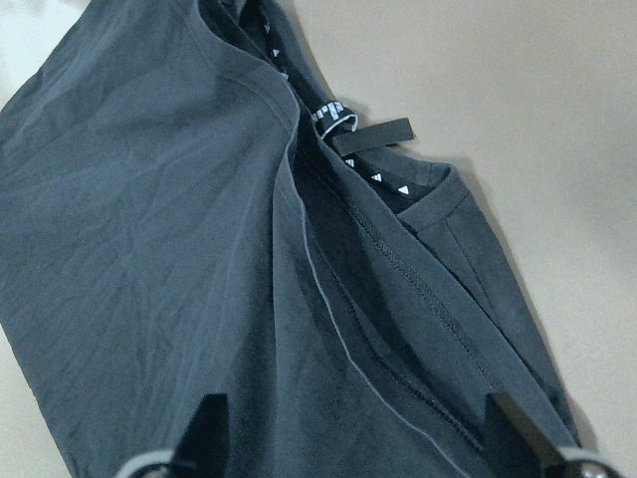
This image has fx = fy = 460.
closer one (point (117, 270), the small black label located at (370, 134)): the small black label located at (370, 134)
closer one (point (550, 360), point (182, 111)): point (550, 360)
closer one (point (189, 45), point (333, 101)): point (333, 101)
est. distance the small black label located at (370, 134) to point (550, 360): 161 millimetres
